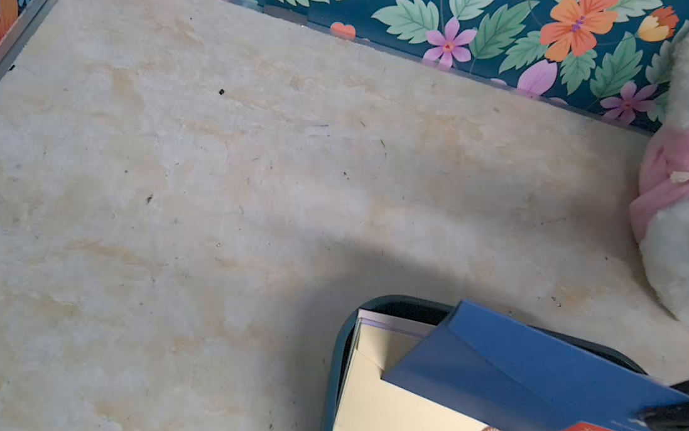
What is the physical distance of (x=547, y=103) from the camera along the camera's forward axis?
59.1 cm

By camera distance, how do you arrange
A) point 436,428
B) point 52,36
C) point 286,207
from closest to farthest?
point 436,428
point 286,207
point 52,36

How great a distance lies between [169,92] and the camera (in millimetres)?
424

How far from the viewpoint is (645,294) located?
0.447m

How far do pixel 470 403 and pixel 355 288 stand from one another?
5.60 inches

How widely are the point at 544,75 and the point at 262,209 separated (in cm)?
40.4

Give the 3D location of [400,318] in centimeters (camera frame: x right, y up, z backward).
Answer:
(3.8, -6.9, -29.3)

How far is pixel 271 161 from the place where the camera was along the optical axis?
410 mm

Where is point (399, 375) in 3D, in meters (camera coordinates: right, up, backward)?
(0.031, -0.089, -0.242)

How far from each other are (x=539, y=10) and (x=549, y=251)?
0.839ft

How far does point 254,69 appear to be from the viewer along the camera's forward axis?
1.561 feet

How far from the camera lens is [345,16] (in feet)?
1.763

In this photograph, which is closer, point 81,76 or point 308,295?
point 308,295

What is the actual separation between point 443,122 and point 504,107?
0.091 metres

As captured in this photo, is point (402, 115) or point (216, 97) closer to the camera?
point (216, 97)

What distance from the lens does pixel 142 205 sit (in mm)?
348

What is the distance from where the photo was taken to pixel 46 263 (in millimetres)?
300

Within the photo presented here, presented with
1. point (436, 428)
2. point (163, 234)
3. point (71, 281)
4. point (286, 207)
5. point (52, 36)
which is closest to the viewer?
point (436, 428)

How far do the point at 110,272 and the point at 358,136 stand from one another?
272 millimetres

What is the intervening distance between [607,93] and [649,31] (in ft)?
0.245

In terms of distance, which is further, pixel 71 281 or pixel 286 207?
pixel 286 207

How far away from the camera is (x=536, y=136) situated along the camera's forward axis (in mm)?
530

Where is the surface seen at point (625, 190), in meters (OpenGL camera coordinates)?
(0.322, 0.022, -0.527)
